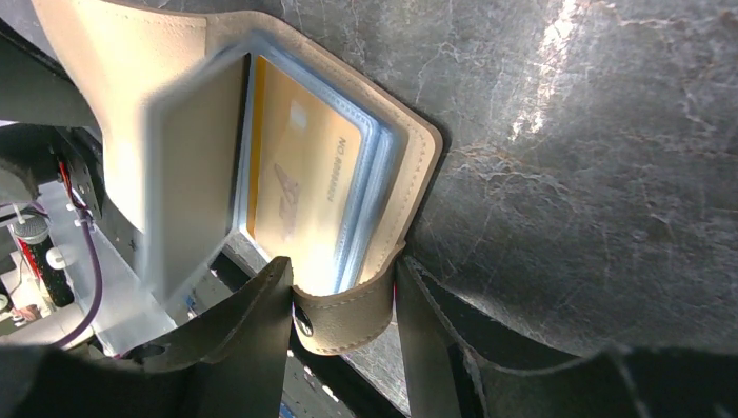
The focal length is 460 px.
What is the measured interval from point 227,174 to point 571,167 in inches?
5.12

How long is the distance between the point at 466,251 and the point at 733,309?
60 millimetres

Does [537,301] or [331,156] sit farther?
[331,156]

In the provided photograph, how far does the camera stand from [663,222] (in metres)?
0.09

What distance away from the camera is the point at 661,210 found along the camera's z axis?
0.306 ft

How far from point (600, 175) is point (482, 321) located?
4.1cm

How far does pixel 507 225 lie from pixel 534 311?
0.03 metres

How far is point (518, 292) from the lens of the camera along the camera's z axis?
12.5 centimetres

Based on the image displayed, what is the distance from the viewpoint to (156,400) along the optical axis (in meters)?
0.05

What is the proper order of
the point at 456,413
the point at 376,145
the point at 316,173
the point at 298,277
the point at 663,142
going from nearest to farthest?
the point at 456,413 < the point at 663,142 < the point at 376,145 < the point at 316,173 < the point at 298,277

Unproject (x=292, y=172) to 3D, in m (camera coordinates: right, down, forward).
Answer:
(-0.028, -0.013, 0.164)

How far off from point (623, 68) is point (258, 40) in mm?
111

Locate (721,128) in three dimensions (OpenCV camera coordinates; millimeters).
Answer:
(62, -14, 82)

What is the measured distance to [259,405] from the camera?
0.293 feet

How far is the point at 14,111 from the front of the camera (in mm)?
182

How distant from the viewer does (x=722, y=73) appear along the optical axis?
79mm

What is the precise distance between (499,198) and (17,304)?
1.50 m

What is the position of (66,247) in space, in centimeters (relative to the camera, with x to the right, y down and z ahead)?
(-47.5, 6.1, 68.9)

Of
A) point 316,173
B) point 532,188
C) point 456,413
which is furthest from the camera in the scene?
point 316,173

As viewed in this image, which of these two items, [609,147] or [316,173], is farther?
[316,173]

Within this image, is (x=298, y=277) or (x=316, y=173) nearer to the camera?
(x=316, y=173)

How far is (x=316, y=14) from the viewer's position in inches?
5.47

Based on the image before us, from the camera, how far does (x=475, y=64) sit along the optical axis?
10.9cm
